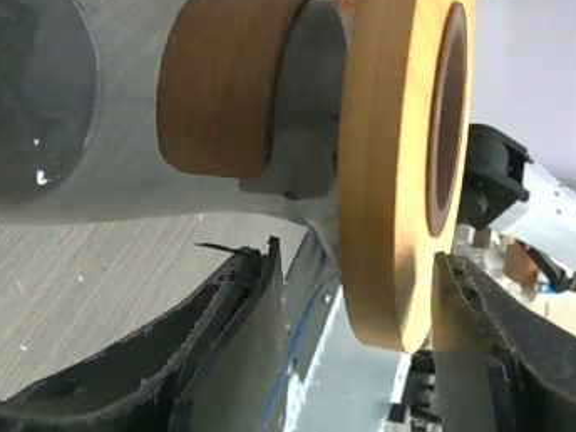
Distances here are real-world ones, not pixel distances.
distance from the point at column 359, row 228 to the point at column 550, row 121 is roughly 84.4 cm
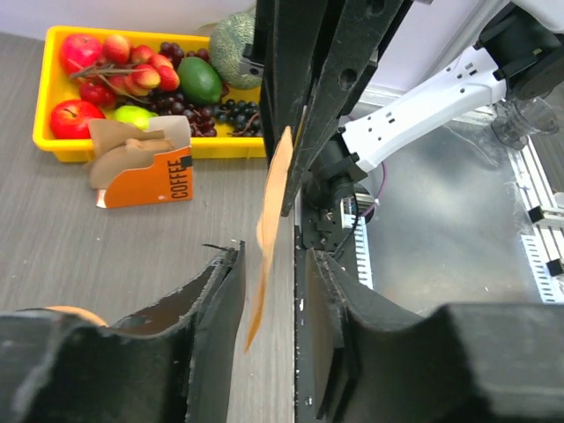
distance from the point at column 162, row 144 to the point at column 220, row 332 is roughly 39.9 cm
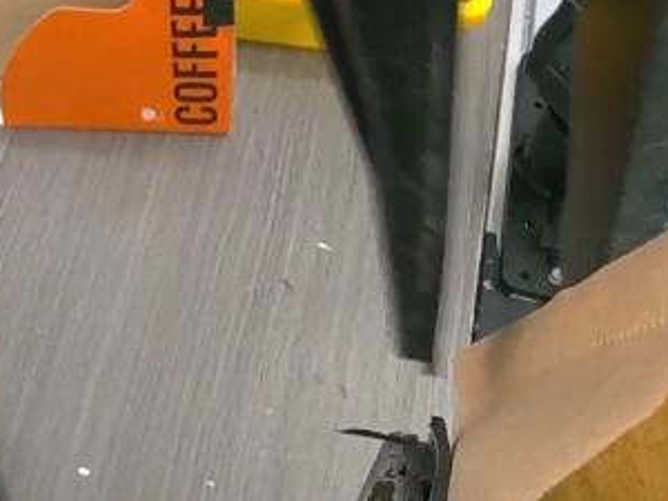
distance from the point at column 519, row 163 to the point at column 497, row 56 is roughly 11.1 cm
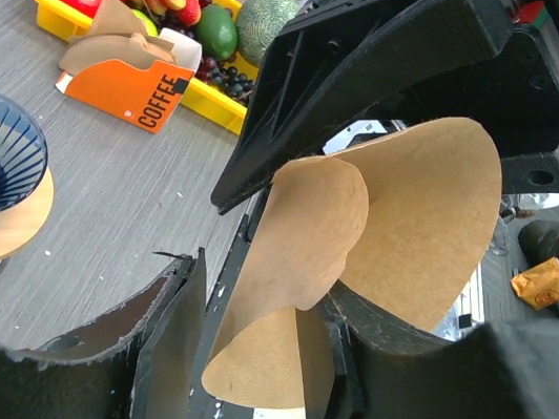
distance from the point at column 515, row 292 to the point at column 27, row 198 is roughly 322.0 cm
